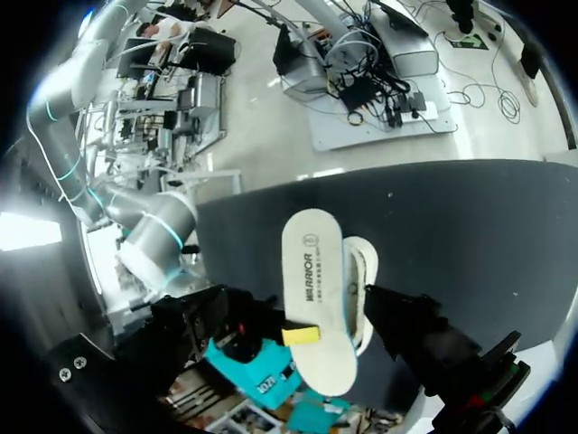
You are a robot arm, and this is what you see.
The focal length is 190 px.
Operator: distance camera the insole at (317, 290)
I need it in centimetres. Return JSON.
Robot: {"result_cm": 18.5}
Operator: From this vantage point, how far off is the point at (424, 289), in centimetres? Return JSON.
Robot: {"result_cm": 24.5}
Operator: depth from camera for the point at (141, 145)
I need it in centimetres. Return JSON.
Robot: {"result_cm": 254.2}
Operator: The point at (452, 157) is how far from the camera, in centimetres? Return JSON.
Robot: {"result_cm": 65.4}
